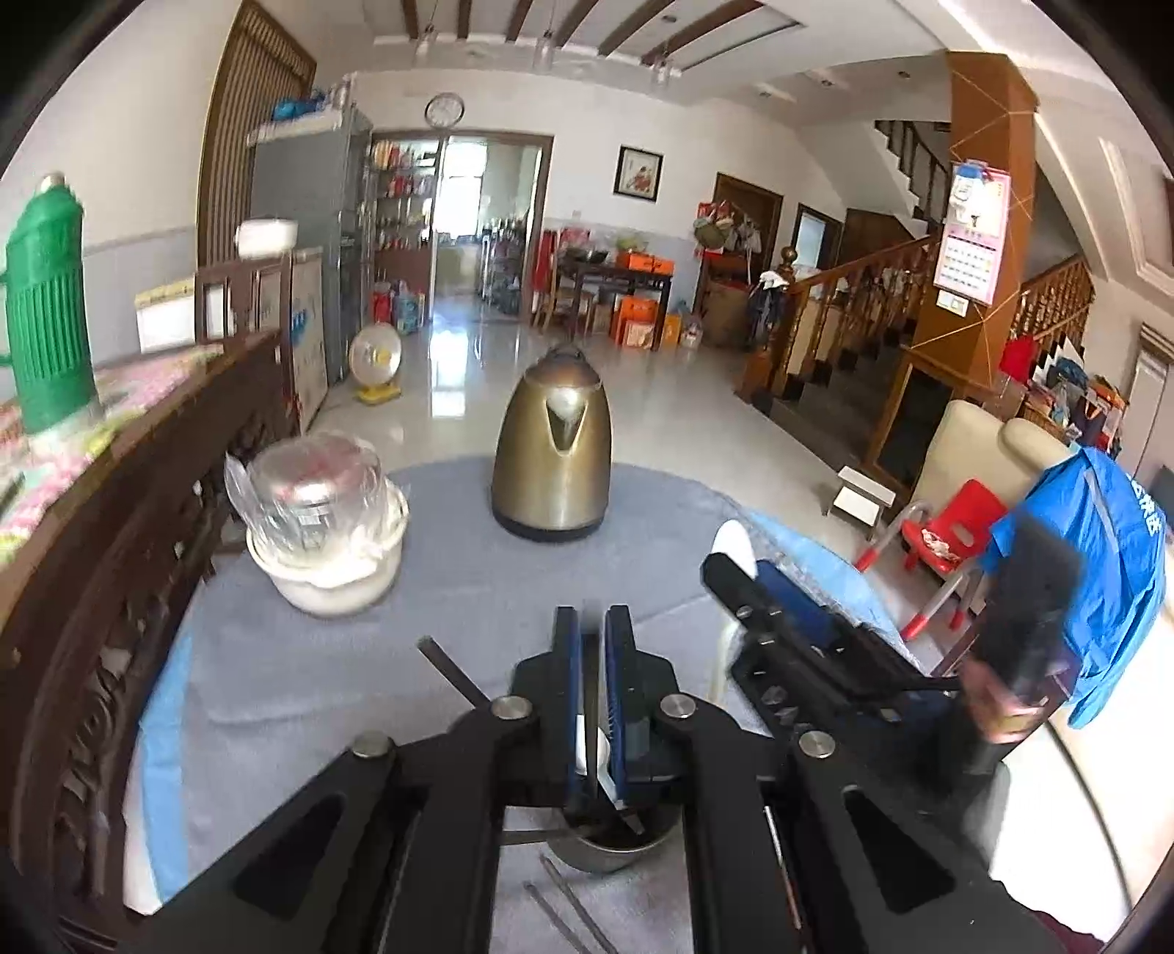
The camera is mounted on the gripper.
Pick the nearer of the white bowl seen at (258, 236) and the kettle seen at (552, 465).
The kettle
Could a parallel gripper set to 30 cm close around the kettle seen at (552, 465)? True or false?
True
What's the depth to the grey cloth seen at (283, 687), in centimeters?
Around 32 cm
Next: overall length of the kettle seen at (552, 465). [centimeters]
Around 24 cm
